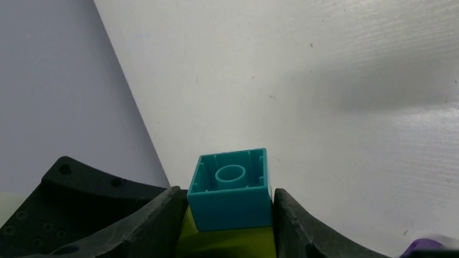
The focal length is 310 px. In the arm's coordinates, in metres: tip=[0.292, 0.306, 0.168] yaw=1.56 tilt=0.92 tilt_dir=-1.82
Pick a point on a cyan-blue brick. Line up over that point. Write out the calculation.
Cyan-blue brick: pixel (231, 190)
Spot straight below the gripper: (397, 100)
Offset right in the image ~ 0.015 m (measured parallel to the ground, though from here the point appears left of the landing spot)
Offset up in the image ~ 0.020 m (measured parallel to the ground, though from here the point appears below the landing spot)
Image right, in the arm's axes = (cos(yaw), sin(yaw)) = (cos(1.56), sin(1.56)) = (0.011, 1.000)
Image up, in the arm's axes = (-sin(yaw), cos(yaw)) = (-1.000, 0.011)
Move = offset right * image right + offset up * image up = 0.015 * (0.011, 1.000) + 0.020 * (-1.000, 0.011) = (-0.020, 0.015) m
Goal = tip + move = (0.292, 0.306) + (-0.020, 0.015) = (0.272, 0.321) m
Distance to move = sqrt((-0.020)**2 + 0.015**2) = 0.025 m
Already lined up (within 0.02 m)? 0.025 >= 0.02, so no
